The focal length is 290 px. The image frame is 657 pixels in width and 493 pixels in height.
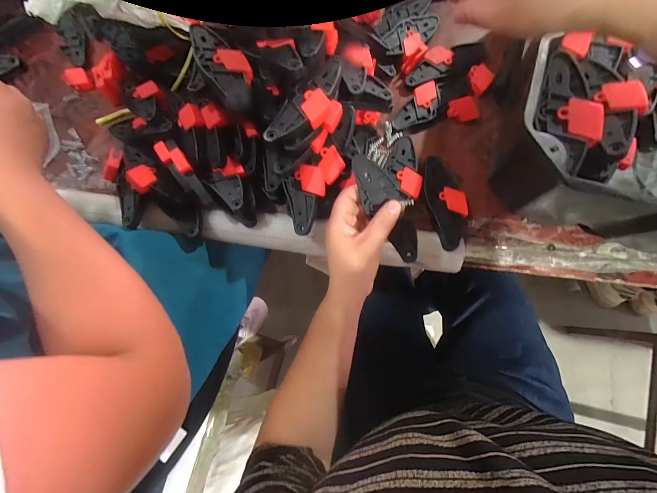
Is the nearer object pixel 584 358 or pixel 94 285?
pixel 94 285

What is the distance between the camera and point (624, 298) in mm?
957

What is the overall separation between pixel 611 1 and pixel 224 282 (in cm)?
42.8

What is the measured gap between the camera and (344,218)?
0.32m

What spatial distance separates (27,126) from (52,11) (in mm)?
186

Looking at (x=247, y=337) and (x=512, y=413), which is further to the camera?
(x=247, y=337)

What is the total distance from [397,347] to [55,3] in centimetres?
67.5

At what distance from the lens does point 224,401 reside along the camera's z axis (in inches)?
16.61

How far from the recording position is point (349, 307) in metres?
0.31

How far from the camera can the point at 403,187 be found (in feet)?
1.25

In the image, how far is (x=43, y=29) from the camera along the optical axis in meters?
0.50

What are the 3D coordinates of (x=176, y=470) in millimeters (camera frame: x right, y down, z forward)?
(-207, 304, 396)

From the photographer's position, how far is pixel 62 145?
411mm

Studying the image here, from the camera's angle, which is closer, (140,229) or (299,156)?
(299,156)

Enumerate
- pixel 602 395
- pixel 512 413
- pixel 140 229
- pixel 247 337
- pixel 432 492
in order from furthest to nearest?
pixel 602 395
pixel 247 337
pixel 140 229
pixel 512 413
pixel 432 492

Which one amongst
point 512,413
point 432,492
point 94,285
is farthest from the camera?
point 512,413

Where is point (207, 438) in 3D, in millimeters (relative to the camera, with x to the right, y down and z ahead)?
(-169, 268, 406)

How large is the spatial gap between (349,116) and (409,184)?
0.12 m

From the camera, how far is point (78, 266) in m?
0.22

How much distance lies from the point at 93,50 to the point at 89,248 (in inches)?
16.36

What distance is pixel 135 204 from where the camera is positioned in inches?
14.67

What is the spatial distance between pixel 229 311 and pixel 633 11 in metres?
0.45

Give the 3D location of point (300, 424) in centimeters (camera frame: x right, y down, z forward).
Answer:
(-3.0, 18.7, 30.7)
